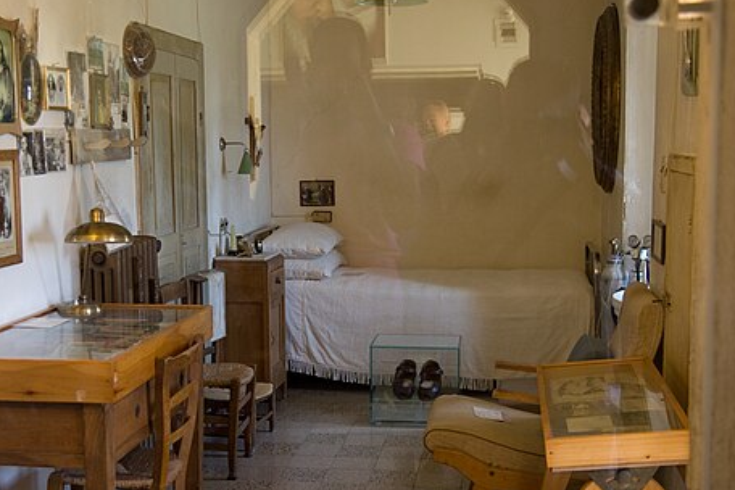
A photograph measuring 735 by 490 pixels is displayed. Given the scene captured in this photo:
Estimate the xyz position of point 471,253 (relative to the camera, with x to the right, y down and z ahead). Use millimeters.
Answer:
(559, 48, 5988)

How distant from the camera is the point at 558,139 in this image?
19.6ft

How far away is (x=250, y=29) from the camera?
597 cm

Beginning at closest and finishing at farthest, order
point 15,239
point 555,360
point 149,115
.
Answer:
point 15,239 < point 149,115 < point 555,360

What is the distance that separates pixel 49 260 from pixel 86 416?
1.00 meters

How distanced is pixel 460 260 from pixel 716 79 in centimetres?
495

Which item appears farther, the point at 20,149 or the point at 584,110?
the point at 584,110

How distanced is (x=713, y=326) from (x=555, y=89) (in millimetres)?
4989

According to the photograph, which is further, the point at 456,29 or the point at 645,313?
the point at 456,29

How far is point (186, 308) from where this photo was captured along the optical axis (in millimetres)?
3557

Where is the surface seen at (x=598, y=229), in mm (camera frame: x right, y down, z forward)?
(1228, -81, 5938)

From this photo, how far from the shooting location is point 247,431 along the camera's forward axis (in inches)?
187

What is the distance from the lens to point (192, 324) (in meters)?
3.45

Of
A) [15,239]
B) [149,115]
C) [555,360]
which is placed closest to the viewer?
[15,239]

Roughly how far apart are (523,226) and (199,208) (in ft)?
5.91

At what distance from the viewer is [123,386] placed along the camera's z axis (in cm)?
276

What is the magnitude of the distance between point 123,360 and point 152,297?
4.78 ft

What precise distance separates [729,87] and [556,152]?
498 cm

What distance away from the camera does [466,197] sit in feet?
19.6

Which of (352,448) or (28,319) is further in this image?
(352,448)

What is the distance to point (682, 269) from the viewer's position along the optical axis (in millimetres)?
3174

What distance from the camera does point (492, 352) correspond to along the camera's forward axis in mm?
5635

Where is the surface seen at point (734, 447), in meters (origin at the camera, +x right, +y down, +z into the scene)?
(0.34, 0.19, 1.05)
